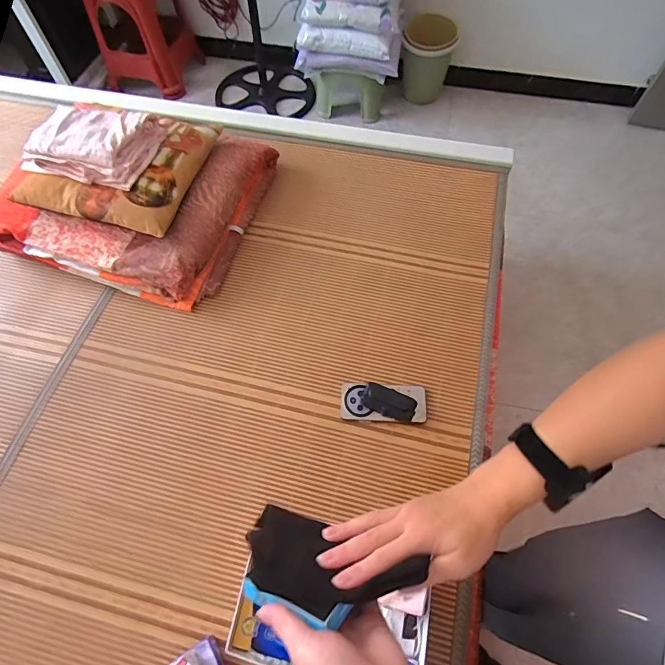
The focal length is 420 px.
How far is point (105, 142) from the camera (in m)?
0.98
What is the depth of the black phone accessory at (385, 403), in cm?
82.7
